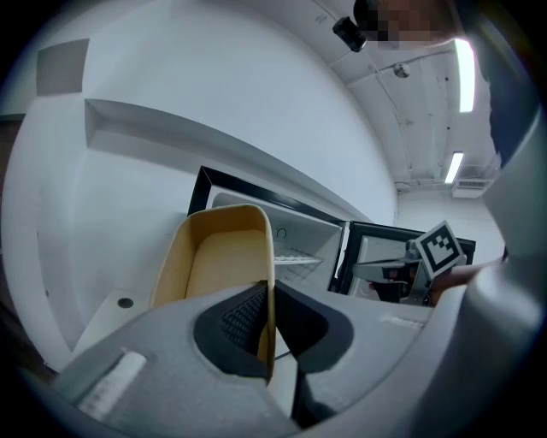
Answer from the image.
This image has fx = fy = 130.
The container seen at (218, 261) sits 15.0 centimetres from the camera.
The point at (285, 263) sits 30.3 centimetres from the camera.
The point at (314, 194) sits 90.9 centimetres from the camera.
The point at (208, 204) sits 16.8 centimetres from the camera.
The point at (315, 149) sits 68.3 centimetres from the camera.
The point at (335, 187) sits 81.3 centimetres from the camera.
